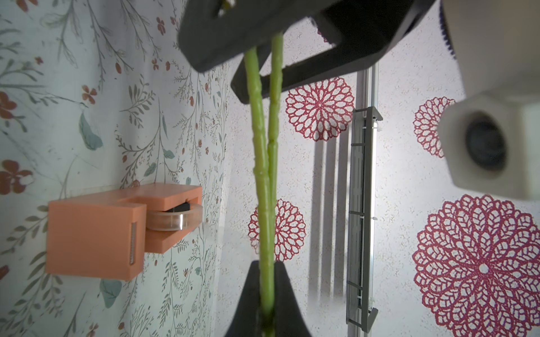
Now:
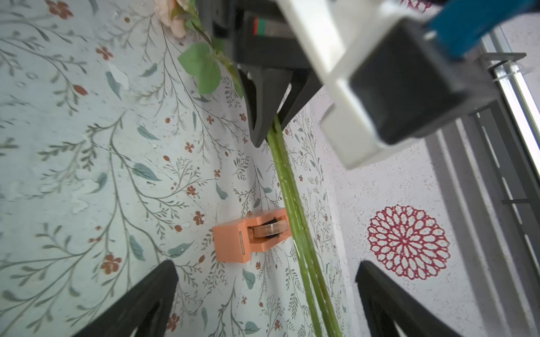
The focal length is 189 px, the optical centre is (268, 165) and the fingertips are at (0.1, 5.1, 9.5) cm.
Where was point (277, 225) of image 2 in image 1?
[188, 215]
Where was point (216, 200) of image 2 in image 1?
[75, 147]
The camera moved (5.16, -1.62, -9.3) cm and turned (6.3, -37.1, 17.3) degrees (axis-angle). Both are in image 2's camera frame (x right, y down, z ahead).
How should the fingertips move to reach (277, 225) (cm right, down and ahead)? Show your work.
Same point in image 1: (188, 215)
Lens distortion: small
With the camera's turn undone = (188, 215) rotated by (-6.3, 37.1, -17.3) degrees = (336, 240)
Shift in x = 336 − 277 = 59 px
Pixels from centre = 336 − 268 = 68 px
Depth = (focal length × move right − pixels from centre × move ahead) / shift = (189 × 5.16 − 68 × (-9.3)) / 59 = (975.24 − (-632.4)) / 59 = 1607.64 / 59 = 27.2 cm
Right of the camera ≈ 1.3 cm
Down from the camera ≈ 8.1 cm
Offset = (right, down, depth) − fingertips = (1.3, 8.1, 27.2) − (0.1, 5.1, 9.5) = (1.2, 3.0, 17.7) cm
Is that point where the fingertips would close? no
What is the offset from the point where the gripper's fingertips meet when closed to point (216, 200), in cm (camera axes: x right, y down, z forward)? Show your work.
Same point in image 1: (75, 147)
Lens distortion: small
With the camera's turn undone = (75, 147) rotated by (-6.3, 37.1, -17.3) degrees = (243, 197)
Shift in x = 243 − 216 = 27 px
Pixels from centre = 243 − 268 = -25 px
Depth = (focal length × move right − pixels from centre × move ahead) / shift = (189 × 5.16 − (-25) × (-9.3)) / 27 = (975.24 − 232.5) / 27 = 742.74 / 27 = 27.5 cm
Right of the camera ≈ -7.5 cm
Down from the camera ≈ 4.8 cm
Offset = (right, down, depth) − fingertips = (-7.5, 4.8, 27.5) − (0.1, 5.1, 9.5) = (-7.6, -0.3, 18.0) cm
Is that point where the fingertips would close? no
